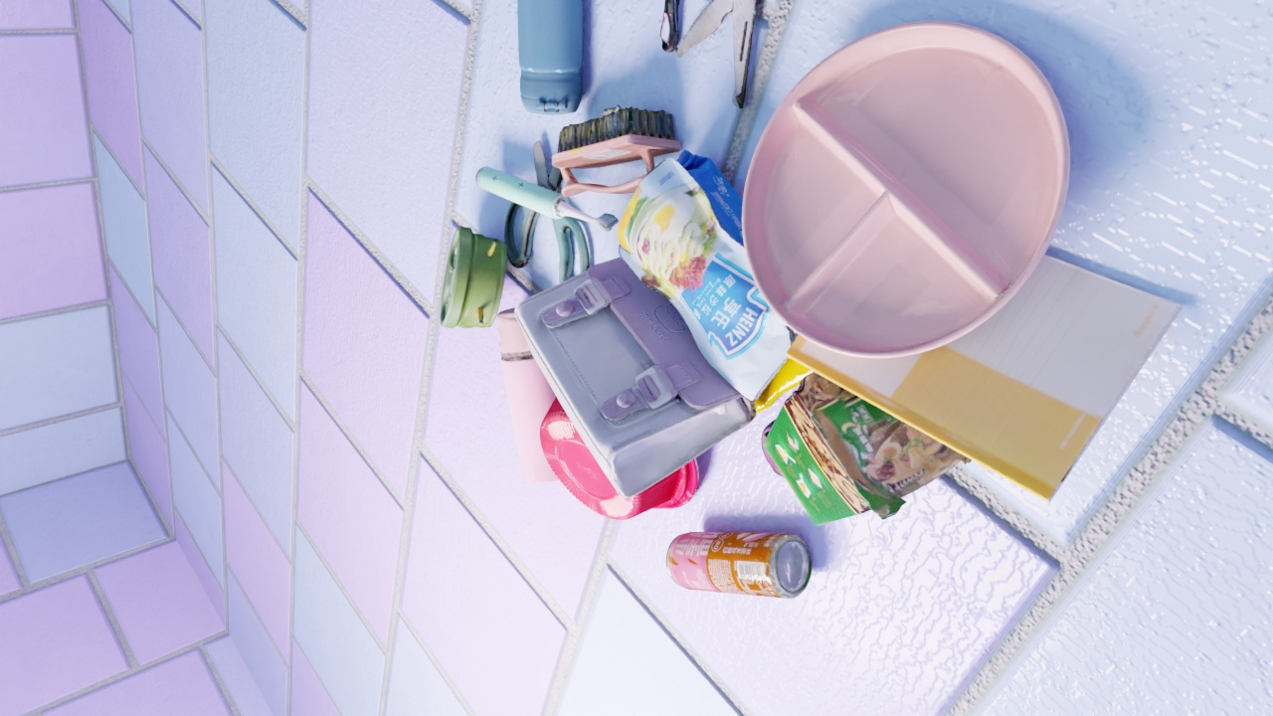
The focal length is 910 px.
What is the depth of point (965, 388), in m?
0.604
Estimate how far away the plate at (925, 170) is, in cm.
62.1
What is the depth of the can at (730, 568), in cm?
86.8
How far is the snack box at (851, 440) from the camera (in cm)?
70.3
